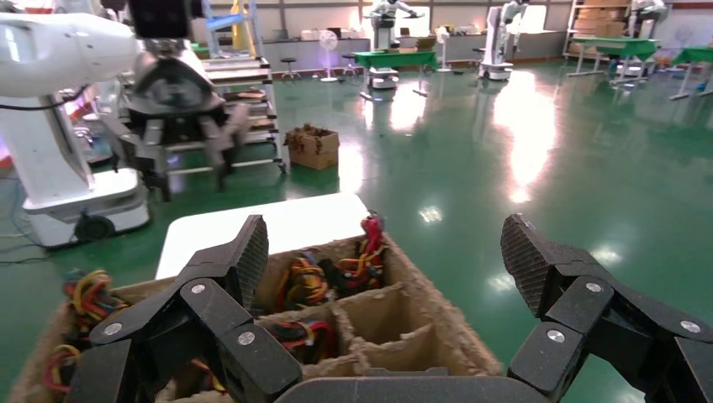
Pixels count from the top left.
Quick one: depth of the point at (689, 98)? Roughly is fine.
~201 in

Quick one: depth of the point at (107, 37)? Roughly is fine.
~19 in

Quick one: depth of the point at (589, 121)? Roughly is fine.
~170 in

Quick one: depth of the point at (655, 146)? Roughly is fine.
~142 in

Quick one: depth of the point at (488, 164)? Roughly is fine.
~130 in

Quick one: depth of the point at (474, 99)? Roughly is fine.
~208 in

